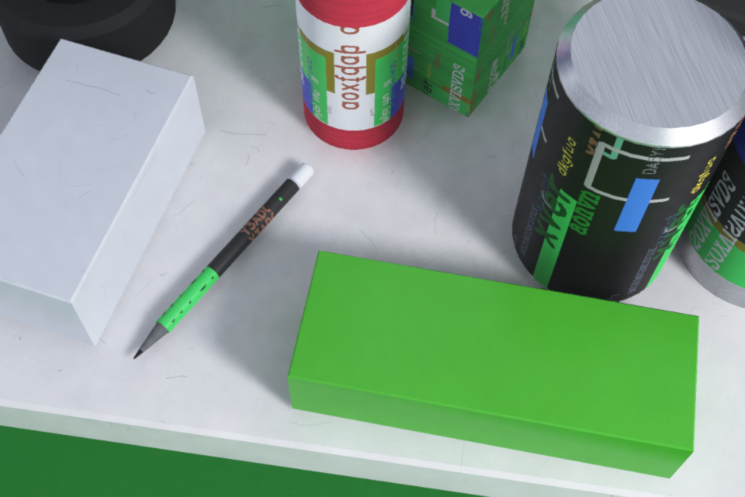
Say how much deeper the block seen at x=497, y=364 sits than the can seen at x=626, y=142. Report lengths in mm. -> 51 mm
Please estimate how far the box seen at x=88, y=183 lies from the block seen at x=497, y=364. Report lengths in mm. -> 174 mm
Report the depth value at the pen seen at x=227, y=256. Report lengths in mm. -> 435 mm
Depth estimate for the surface at x=416, y=31, please. Report lengths in mm. -> 453 mm
More than 330 mm between the camera and the box seen at x=88, y=183? (yes/no) -> Yes
Find the distance between the surface at x=434, y=318 and the camera. Report lengths in mm. -> 392 mm
What distance is the surface at x=653, y=273 from the camera at, in mm? -> 420 mm
Quick one: depth of the surface at x=323, y=171, in mm? -> 464 mm
